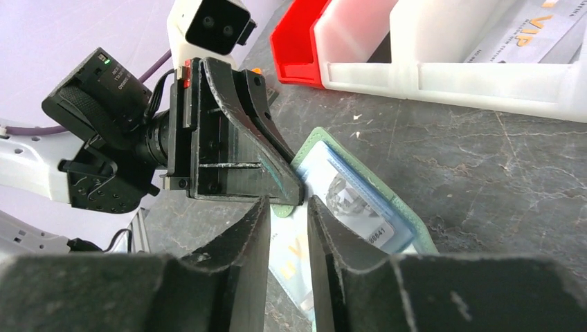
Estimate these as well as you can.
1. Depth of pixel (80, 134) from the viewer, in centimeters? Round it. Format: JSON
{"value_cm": 26}
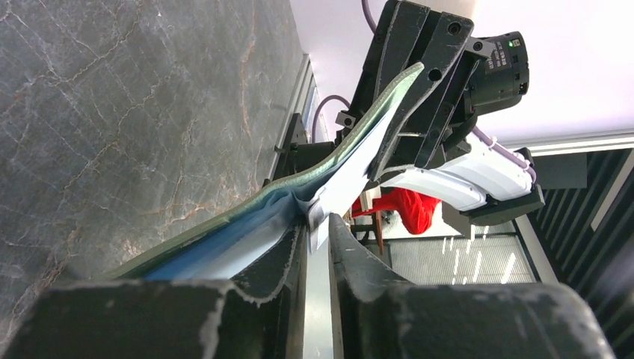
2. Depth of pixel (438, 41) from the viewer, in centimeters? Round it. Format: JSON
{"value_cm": 20}
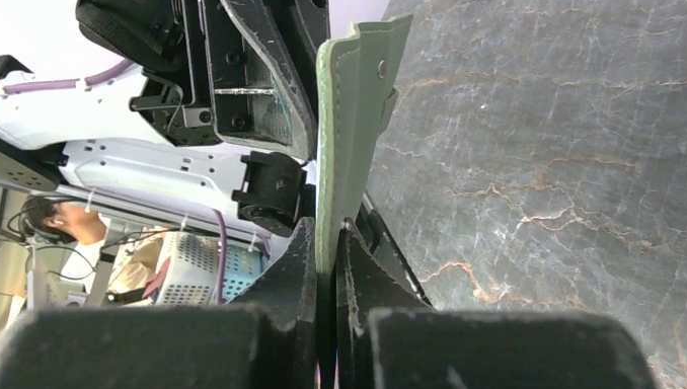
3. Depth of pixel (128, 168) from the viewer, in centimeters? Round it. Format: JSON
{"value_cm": 47}
